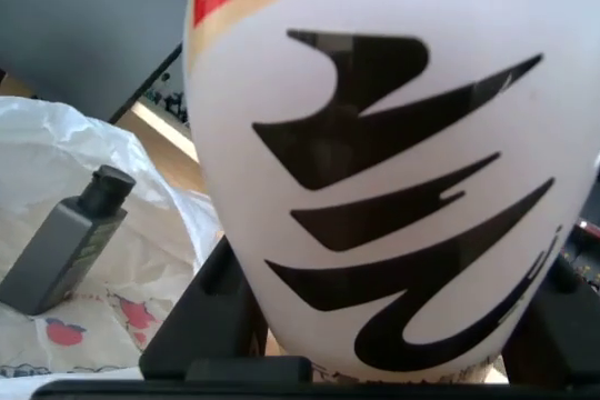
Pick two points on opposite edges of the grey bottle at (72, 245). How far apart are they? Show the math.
Physical size ≈ 5.6 cm
Opposite edges: (42, 223), (94, 260)
Size in pixels = sqrt((94 - 42)^2 + (260 - 223)^2) = 64 px
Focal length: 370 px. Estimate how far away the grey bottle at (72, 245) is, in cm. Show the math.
Distance = focal length * physical size / size in pixels = 370 * 5.6 / 64 = 32.4 cm
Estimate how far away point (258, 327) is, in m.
0.085
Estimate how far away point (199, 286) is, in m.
0.081
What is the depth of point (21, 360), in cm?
27.4
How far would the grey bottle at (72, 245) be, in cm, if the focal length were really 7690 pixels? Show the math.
Distance = focal length * physical size / size in pixels = 7690 * 5.6 / 64 = 672.9 cm
